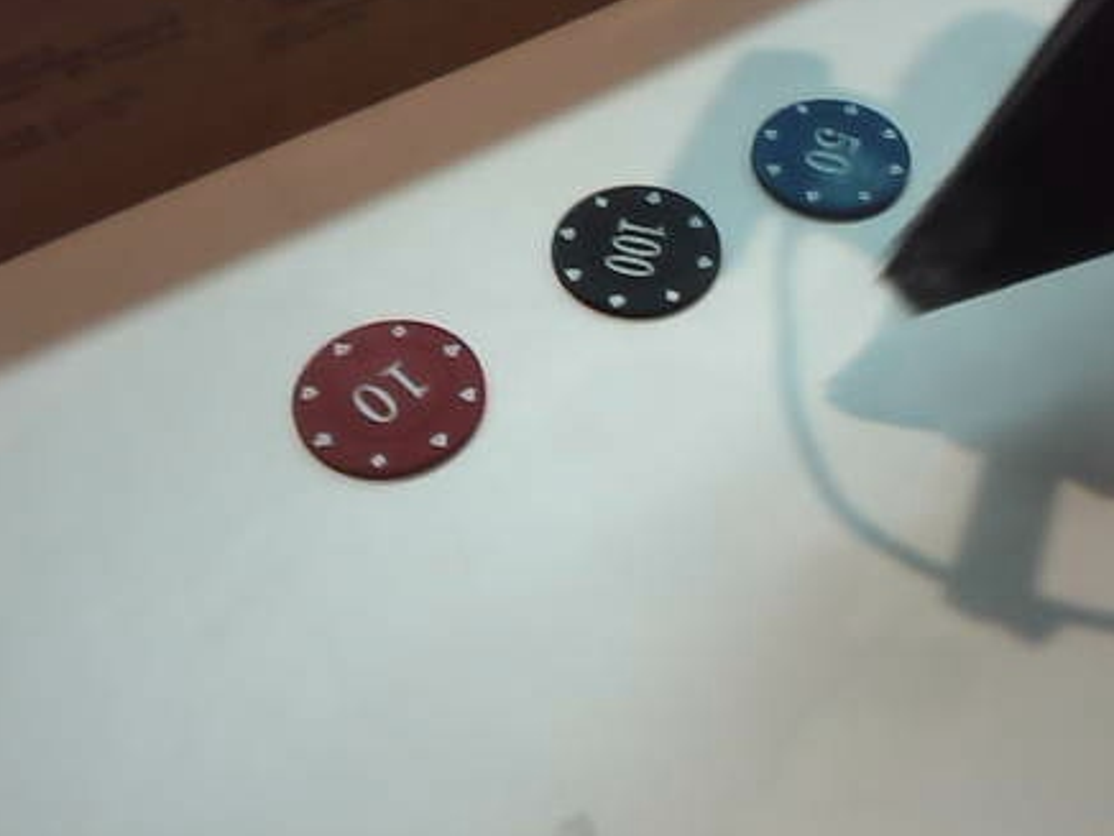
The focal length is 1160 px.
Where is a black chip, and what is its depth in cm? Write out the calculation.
Position in the image: (637, 249)
Opposite edges: (553, 251), (721, 251)
Size in the image = 721 - 553 = 168 px
Actual size ~ 3.8 cm
Distance = focal length * actual size / size in the image = 1160 * 3.8 / 168 = 26.2 cm
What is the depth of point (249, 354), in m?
0.244
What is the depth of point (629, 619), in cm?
21.4
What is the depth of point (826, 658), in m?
0.211
